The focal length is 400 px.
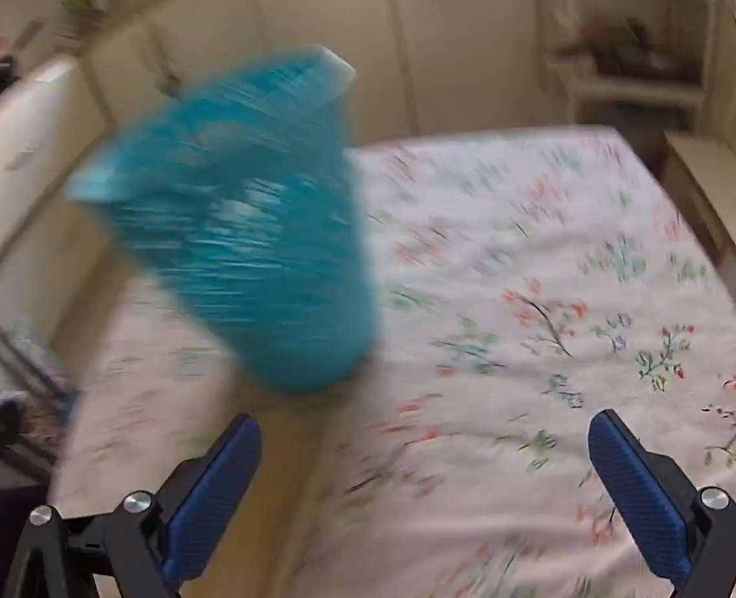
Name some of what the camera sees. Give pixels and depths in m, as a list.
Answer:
- holder (255, 222): 0.147 m
- wooden board (268, 508): 0.187 m

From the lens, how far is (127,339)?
301 mm

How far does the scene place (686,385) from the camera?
16.4cm

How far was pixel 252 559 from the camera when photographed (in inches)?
6.62

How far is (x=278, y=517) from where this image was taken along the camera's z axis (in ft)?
0.598

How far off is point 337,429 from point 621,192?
288 millimetres

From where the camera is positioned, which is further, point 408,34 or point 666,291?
point 408,34

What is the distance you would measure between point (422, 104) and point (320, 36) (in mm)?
355

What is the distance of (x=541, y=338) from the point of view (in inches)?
8.47

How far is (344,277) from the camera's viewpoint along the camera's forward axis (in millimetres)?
198

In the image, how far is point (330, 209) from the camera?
16.8 cm

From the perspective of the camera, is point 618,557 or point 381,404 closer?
point 618,557

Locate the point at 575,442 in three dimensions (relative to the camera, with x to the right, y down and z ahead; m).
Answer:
(0.101, 0.072, 0.170)

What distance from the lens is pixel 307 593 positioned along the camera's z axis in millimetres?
152

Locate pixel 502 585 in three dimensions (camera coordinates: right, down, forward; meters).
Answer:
(0.054, 0.125, 0.134)

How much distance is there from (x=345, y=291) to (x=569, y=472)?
14.4 centimetres

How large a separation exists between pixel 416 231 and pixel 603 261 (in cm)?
14.2

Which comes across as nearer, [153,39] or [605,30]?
[605,30]
